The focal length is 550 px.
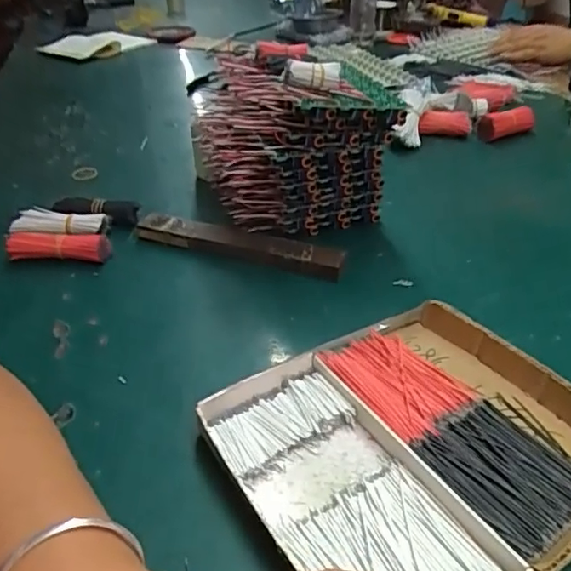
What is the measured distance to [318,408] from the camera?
361 mm

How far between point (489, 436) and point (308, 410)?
0.376ft

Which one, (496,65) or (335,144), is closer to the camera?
(335,144)

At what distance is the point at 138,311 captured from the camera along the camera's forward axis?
46.9cm

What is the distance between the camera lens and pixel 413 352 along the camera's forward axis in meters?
0.40

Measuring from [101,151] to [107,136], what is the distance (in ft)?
0.14

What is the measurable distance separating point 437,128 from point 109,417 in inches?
23.38

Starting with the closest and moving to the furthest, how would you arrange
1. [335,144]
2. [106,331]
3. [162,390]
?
[162,390] → [106,331] → [335,144]

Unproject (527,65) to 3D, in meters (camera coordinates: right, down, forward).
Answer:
(0.445, -0.404, 1.002)

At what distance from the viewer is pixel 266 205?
21.08 inches

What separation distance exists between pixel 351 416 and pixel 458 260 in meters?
0.23

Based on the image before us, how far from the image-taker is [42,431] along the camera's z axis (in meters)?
0.29

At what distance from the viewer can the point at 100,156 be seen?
725 mm

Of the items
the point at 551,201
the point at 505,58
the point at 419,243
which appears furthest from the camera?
the point at 505,58

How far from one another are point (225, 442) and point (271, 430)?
2.9 centimetres

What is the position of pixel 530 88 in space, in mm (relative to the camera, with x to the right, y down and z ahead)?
(422, -339, 937)

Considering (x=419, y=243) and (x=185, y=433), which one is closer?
(x=185, y=433)

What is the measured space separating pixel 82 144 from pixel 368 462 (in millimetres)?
599

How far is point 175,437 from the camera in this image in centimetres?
35.7

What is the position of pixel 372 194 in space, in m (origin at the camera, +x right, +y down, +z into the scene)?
(0.087, -0.091, 0.551)

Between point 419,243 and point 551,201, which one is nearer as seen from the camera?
point 419,243

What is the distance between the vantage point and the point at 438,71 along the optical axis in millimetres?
1021

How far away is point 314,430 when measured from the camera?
35.0cm
